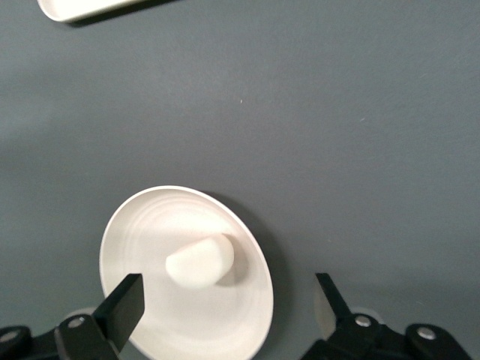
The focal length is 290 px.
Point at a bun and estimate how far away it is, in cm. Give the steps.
Pixel: (201, 260)
Opposite edges: (170, 277), (233, 250)
Size in the image = √((233 - 170)² + (277 - 250)²) = 69 px
True size ≈ 6.5 cm
Depth = focal length · true size / size in the image = 290 · 6.5 / 69 = 27.3 cm
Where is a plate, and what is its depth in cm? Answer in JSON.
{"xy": [147, 229], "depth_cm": 31.3}
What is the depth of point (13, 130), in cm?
36.9
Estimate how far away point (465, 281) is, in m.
0.228
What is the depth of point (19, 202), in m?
0.381
